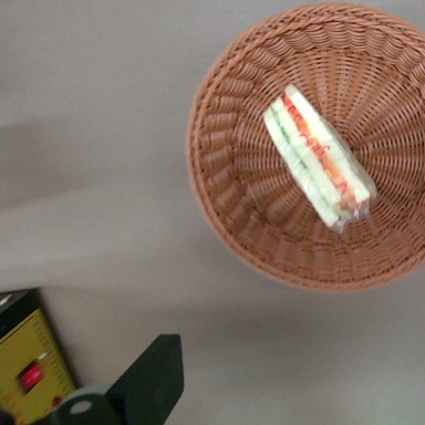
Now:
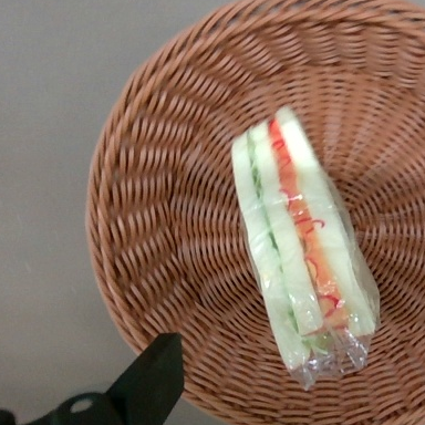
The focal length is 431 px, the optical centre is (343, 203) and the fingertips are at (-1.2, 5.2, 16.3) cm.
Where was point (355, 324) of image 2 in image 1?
[359, 194]
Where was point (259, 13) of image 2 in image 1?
[260, 34]
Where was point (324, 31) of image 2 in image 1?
[300, 33]
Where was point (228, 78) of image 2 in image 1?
[250, 76]
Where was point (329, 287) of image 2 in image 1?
[339, 179]
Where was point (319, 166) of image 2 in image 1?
[319, 116]
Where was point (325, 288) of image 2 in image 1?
[337, 180]
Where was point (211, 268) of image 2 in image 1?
[270, 199]
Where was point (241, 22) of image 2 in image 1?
[251, 42]
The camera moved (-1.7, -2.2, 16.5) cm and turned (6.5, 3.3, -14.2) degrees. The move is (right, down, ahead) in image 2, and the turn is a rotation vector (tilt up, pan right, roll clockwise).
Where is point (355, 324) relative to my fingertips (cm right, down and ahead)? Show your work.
Match in image 1: (359, 194)
Lens distortion: small
With the camera's turn undone = (359, 194) rotated by (-6.5, -3.3, 14.2) degrees = (330, 244)
Disparity in y = 244 - 324 = -80 px
Pixels from centre = 244 - 203 = 41 px
Depth = (focal length * move down - pixels from centre * move ahead) / disparity = (431 * (-2.2) - 41 * 16.5) / (-80) = (-948.2 - 676.5) / (-80) = -1624.7 / (-80) = 20.3 cm
Right of the camera = (x - centre x) * depth / focal length = (355 - 343) * 20.3 / 431 = 0.6 cm
Down from the camera = (y - centre y) * depth / focal length = (324 - 203) * 20.3 / 431 = 5.7 cm
Offset = (right, down, depth) - fingertips = (0.6, 5.7, 20.3) - (-1.2, 5.2, 16.3) = (1.8, 0.5, 4.0) cm
Would closing now pinch that exact spot? no
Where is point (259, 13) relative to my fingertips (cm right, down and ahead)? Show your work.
Match in image 1: (260, 34)
Lens distortion: small
With the camera's turn undone = (260, 34) rotated by (-6.5, -3.3, 14.2) degrees = (275, 69)
Disparity in y = 69 - 13 = 56 px
Pixels from centre = 69 - 203 = -134 px
Depth = (focal length * move down - pixels from centre * move ahead) / disparity = (431 * (-2.2) - (-134) * 16.5) / 56 = (-948.2 - (-2211)) / 56 = 1262.8 / 56 = 22.6 cm
Right of the camera = (x - centre x) * depth / focal length = (259 - 343) * 22.6 / 431 = -4.4 cm
Down from the camera = (y - centre y) * depth / focal length = (13 - 203) * 22.6 / 431 = -10.0 cm
Offset = (right, down, depth) - fingertips = (-4.4, -10.0, 22.6) - (-1.2, 5.2, 16.3) = (-3.2, -15.2, 6.3) cm
Would closing now pinch that exact spot? no
